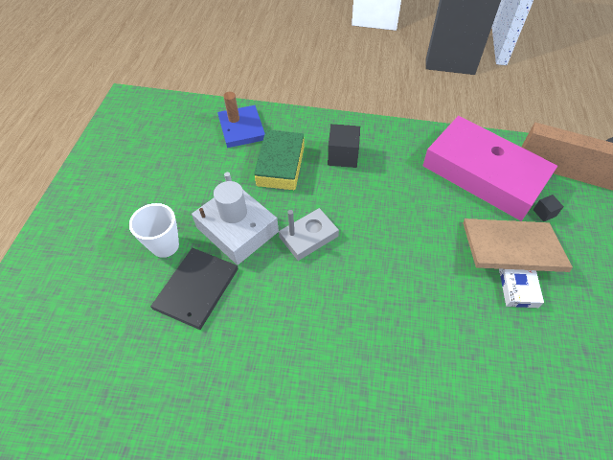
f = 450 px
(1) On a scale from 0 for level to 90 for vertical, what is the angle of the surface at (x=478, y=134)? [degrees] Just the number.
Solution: 0
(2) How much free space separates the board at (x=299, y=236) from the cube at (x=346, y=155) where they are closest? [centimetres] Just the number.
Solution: 9.9
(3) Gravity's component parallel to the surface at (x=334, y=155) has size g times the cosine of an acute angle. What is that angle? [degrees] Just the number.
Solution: 0
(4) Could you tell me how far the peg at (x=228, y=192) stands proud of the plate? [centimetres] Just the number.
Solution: 4.5
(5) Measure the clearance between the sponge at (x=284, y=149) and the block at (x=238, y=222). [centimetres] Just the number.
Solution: 3.4
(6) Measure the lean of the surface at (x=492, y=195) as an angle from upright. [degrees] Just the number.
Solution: 0
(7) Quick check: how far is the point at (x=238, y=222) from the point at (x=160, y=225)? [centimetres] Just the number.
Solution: 11.2
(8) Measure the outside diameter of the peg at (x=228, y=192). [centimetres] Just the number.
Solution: 3.8
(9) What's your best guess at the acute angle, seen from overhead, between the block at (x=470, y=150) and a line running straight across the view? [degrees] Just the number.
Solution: 40
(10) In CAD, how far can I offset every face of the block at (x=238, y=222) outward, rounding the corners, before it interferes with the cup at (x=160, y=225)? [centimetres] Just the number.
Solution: 2.5
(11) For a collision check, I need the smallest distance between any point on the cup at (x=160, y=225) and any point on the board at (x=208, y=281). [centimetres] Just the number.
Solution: 2.0
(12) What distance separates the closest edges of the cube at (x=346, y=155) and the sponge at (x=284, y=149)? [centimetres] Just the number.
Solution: 4.3
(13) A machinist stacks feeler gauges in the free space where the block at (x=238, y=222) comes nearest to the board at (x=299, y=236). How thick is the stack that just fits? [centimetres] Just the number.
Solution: 0.8
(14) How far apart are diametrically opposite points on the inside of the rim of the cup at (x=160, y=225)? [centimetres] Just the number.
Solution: 5.1
